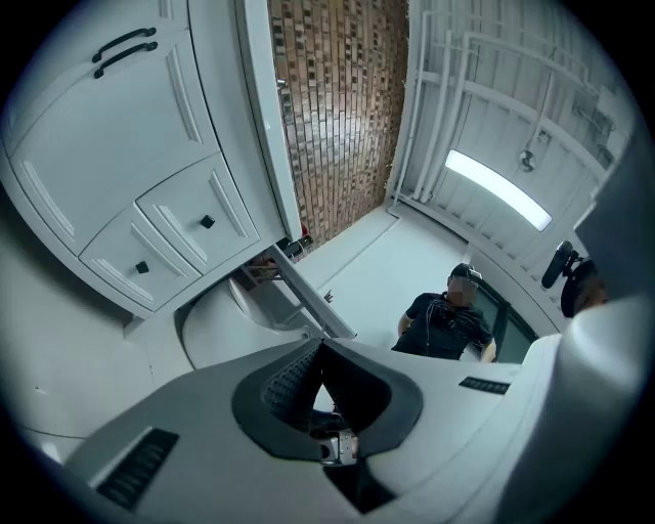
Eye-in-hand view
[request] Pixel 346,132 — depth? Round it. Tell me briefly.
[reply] From where the picture was taken, pixel 346,132 is about 93 cm away.
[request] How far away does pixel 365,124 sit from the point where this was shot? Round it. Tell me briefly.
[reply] Pixel 365,124 has a depth from the camera of 98 cm.
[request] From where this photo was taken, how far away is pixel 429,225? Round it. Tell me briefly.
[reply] Seen from the camera, pixel 429,225 lies at a depth of 175 cm.
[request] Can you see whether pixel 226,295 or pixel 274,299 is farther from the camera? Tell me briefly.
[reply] Out of pixel 226,295 and pixel 274,299, the one further from the camera is pixel 274,299.
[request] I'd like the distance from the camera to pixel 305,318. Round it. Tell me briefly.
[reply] Along the camera's viewing axis, pixel 305,318 is 119 cm out.
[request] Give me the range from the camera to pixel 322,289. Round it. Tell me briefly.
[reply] Pixel 322,289 is at a depth of 134 cm.
